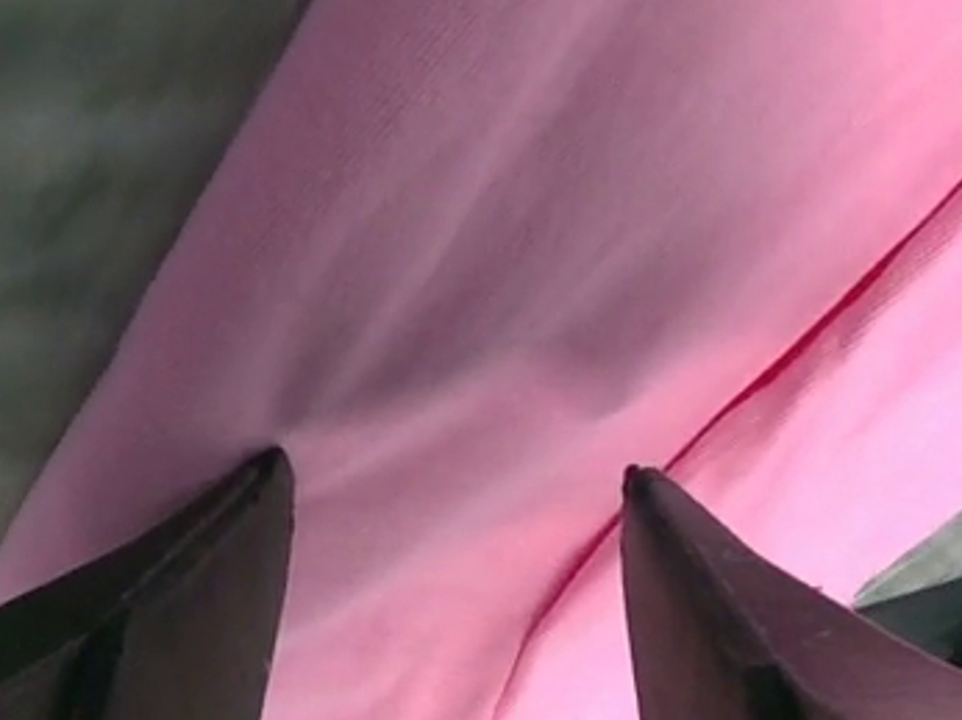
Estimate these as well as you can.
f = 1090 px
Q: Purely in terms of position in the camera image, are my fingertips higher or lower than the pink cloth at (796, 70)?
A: lower
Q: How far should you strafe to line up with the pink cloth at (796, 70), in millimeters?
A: right: 41 millimeters
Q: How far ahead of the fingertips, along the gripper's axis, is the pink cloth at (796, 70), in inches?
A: 1.1 inches
